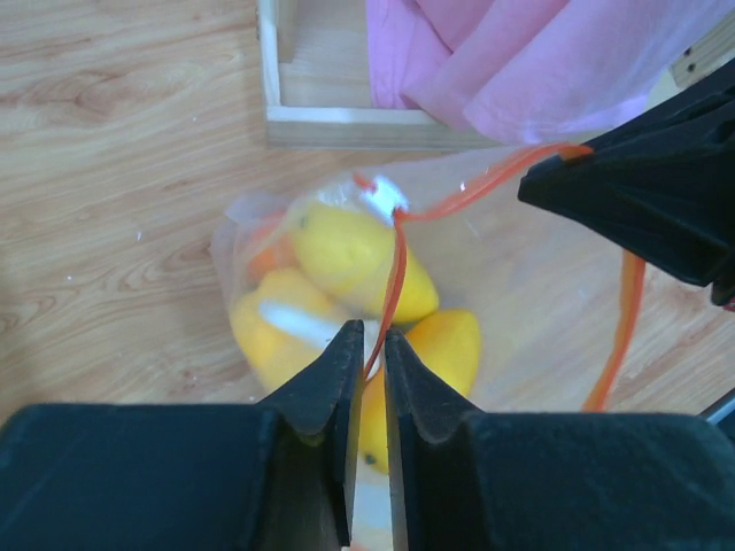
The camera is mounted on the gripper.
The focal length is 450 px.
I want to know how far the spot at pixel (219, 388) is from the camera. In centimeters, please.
Looks like 38.1cm.
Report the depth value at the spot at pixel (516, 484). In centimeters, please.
Roughly 3.2cm.
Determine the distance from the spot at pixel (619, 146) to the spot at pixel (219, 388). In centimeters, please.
approx 34.2cm
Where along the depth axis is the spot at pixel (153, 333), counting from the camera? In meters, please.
The camera is 0.377m from the spot at pixel (153, 333).
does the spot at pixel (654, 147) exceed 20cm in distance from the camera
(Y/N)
N
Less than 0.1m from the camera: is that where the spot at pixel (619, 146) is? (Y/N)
N
